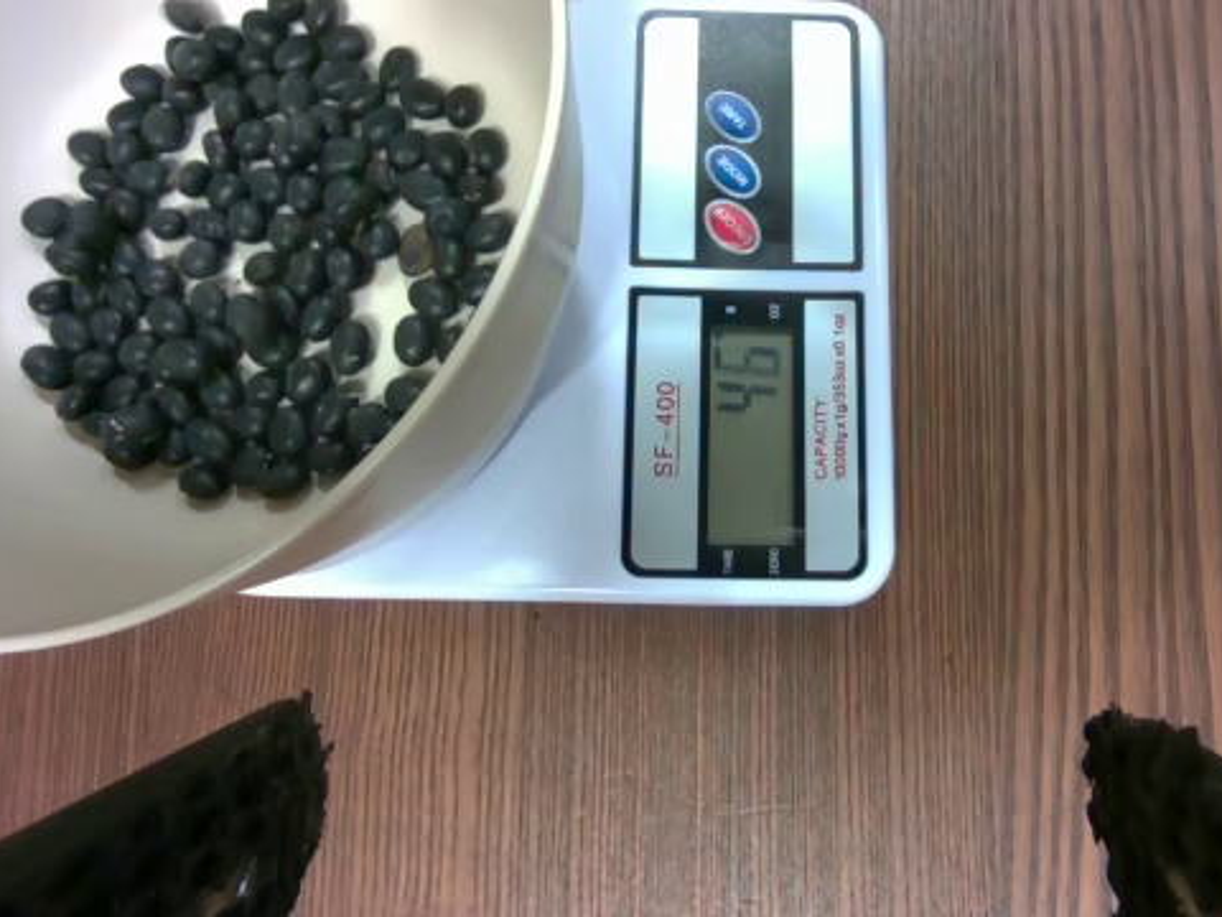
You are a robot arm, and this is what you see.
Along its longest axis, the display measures 5 cm.
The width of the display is 2 cm.
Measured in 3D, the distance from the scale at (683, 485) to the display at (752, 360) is 3 cm.
